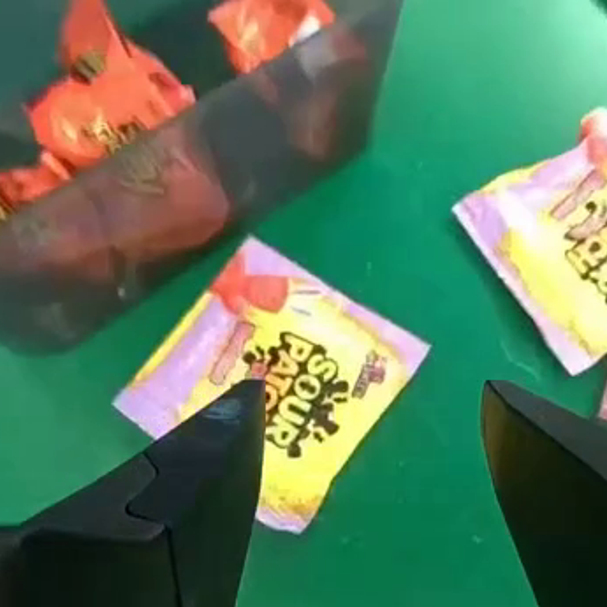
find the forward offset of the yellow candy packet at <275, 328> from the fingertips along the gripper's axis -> 9.7 centimetres.
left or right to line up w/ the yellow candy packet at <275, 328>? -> Left.
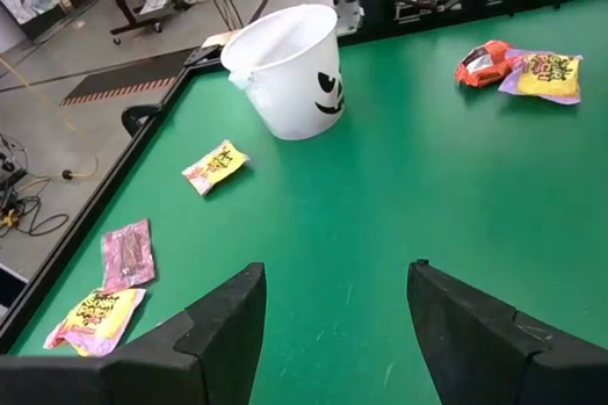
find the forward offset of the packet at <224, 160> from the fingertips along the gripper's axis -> 39.0 centimetres.
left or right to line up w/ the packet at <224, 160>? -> Left.
